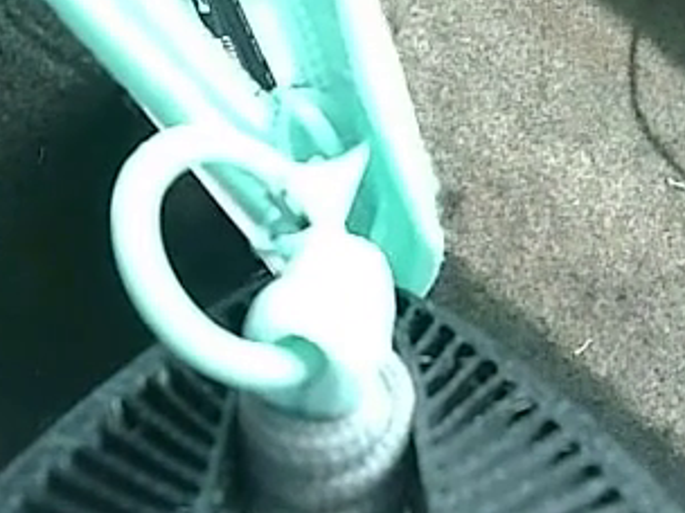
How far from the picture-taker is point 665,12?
353mm

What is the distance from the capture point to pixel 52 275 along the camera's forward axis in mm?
310

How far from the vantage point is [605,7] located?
35.0 cm

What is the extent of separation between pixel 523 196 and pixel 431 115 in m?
0.041

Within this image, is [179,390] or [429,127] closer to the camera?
[179,390]

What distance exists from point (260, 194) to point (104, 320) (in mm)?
200

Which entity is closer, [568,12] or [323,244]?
[323,244]

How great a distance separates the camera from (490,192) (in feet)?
1.092

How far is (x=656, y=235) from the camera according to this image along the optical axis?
0.337m

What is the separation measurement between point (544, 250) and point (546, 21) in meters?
0.082

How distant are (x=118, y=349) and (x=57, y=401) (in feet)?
0.070

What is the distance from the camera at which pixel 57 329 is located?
30.8 cm

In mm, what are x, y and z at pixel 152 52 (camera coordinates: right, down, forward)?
(-22, -23, 115)

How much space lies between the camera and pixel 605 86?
13.58 inches

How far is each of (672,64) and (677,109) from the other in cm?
1.7

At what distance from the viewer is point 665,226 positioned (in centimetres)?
33.8

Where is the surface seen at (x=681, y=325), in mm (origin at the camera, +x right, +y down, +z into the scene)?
(112, 23, 333)

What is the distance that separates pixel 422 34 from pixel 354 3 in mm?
217

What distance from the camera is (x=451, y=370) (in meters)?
0.115

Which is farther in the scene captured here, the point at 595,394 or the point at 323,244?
the point at 595,394

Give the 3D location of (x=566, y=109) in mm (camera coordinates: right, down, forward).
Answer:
(77, -50, 341)
